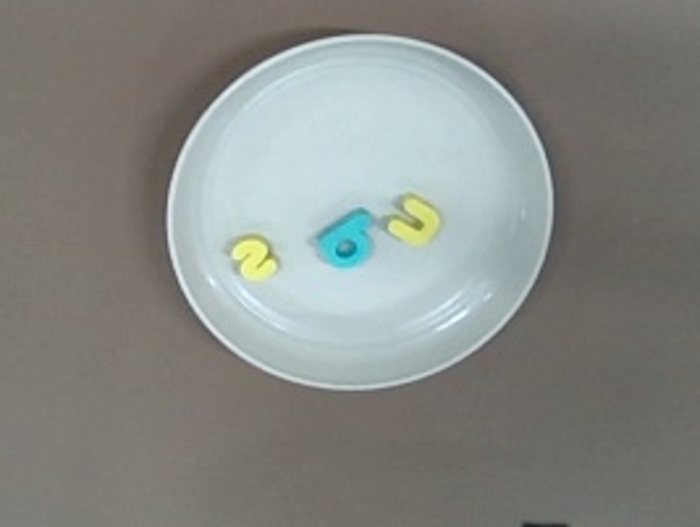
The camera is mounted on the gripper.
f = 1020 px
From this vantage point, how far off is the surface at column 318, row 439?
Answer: about 60.6 centimeters
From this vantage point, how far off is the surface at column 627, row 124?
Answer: about 53.5 centimeters
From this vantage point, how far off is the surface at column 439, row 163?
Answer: about 53.0 centimeters
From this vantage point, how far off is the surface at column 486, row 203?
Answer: about 54.1 centimeters
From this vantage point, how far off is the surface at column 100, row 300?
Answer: about 55.3 centimeters
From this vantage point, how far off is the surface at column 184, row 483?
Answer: about 61.1 centimeters
